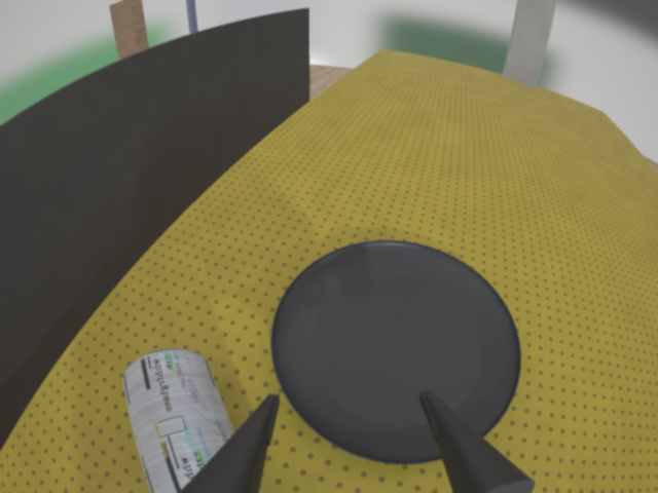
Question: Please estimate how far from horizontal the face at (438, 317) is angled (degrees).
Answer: 0 deg

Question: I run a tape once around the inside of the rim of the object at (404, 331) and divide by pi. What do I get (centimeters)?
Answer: 21.0 centimetres

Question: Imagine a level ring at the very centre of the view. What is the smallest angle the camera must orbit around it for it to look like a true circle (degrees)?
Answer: 45 deg

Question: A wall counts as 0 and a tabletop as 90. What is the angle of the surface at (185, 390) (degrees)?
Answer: 58 deg

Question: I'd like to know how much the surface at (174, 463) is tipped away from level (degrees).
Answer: 3 deg

